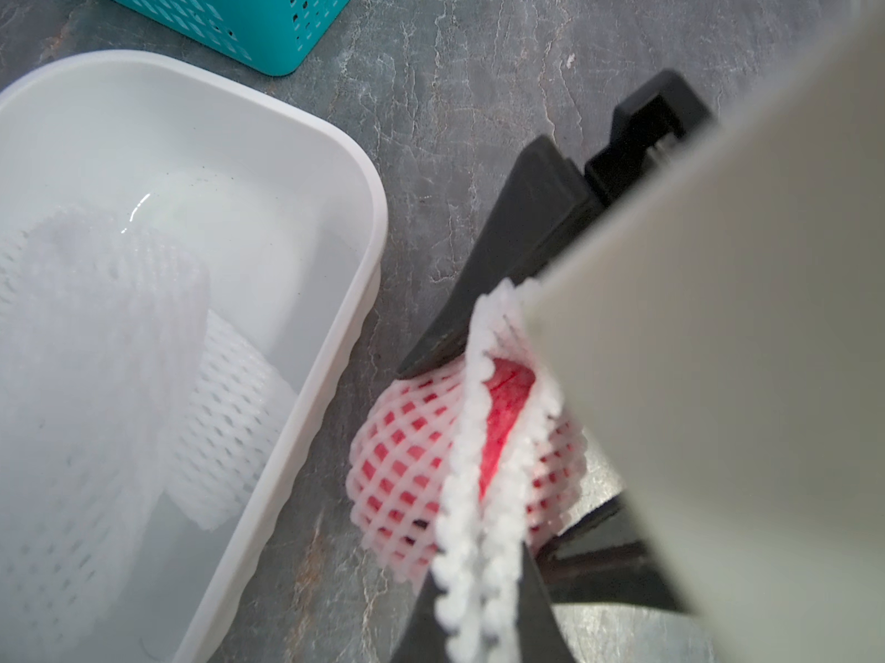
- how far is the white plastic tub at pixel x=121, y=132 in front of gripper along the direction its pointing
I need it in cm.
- The forward distance from the fingertips along the gripper's pointing direction to the white plastic tub is 13.6 centimetres.
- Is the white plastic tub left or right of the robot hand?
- In the photo, the white plastic tub is found to the left of the gripper.
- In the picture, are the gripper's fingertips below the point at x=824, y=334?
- Yes.
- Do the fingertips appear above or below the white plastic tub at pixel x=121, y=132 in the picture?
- The fingertips appear below the white plastic tub at pixel x=121, y=132 in the picture.
